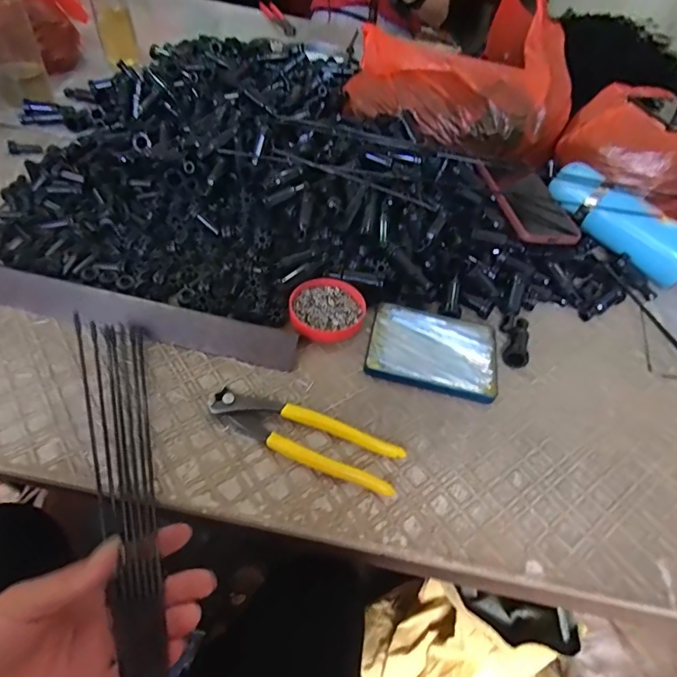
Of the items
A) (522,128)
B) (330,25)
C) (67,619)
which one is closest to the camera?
(67,619)

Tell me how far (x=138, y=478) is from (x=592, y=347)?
47.3 cm

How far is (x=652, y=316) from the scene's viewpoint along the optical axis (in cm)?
55.6

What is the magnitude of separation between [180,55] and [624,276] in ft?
2.888

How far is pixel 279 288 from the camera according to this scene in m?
0.481

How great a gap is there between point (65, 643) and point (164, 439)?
144 mm

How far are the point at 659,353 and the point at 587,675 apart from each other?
2.284 feet

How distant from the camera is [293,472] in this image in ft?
1.205

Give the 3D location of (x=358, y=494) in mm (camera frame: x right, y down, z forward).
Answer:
(15, 123, 361)

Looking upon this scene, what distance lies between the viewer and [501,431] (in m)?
0.415

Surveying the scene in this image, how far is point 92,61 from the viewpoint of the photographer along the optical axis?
34.55 inches

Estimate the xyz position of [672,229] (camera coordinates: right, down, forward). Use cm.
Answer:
(40.2, -13.1, 55.1)

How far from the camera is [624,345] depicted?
0.516 m

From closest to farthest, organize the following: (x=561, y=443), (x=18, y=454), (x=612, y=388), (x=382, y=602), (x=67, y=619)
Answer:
1. (x=67, y=619)
2. (x=18, y=454)
3. (x=561, y=443)
4. (x=612, y=388)
5. (x=382, y=602)

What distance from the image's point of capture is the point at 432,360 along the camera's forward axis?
1.525ft

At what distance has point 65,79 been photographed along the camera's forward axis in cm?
80.8

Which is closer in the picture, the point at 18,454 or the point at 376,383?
the point at 18,454

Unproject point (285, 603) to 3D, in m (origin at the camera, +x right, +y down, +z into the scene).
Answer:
(-0.061, 0.304, 0.526)

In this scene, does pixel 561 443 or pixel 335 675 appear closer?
pixel 561 443

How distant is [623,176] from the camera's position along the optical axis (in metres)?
0.606

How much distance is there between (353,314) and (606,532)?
0.287 meters

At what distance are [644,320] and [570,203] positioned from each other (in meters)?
0.173
